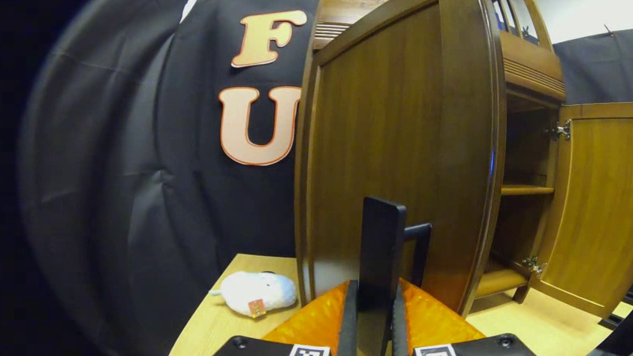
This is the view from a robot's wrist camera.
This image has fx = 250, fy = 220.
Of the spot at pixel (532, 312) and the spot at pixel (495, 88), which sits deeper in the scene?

spot at pixel (532, 312)

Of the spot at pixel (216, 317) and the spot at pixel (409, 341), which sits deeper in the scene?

spot at pixel (216, 317)

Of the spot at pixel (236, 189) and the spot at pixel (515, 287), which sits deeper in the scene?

spot at pixel (236, 189)

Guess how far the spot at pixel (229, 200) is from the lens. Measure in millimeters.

914

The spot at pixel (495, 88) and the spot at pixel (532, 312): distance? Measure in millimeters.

671

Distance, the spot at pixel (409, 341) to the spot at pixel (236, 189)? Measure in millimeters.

909

